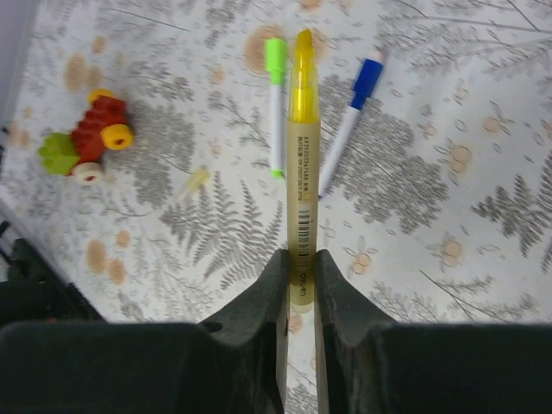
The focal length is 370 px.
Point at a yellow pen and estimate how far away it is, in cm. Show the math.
Location: (304, 125)
Endpoints: (287, 170), (318, 171)
Span in pixels = √((318 - 287)² + (171 - 170)²) = 31 px
True span ≈ 1.0 cm
Distance = focal length · true span / span in pixels = 370 · 1.0 / 31 = 11.9 cm
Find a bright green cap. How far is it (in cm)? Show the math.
Location: (274, 43)
Endpoints: (276, 38), (276, 84)
Span in pixels = 84 - 38 = 46 px
True span ≈ 3.4 cm
Distance = focal length · true span / span in pixels = 370 · 3.4 / 46 = 27.3 cm
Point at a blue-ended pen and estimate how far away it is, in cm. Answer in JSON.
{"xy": [370, 69], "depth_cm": 25.0}
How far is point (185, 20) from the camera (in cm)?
35.0
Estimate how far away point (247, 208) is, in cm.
31.8
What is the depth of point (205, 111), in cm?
33.9
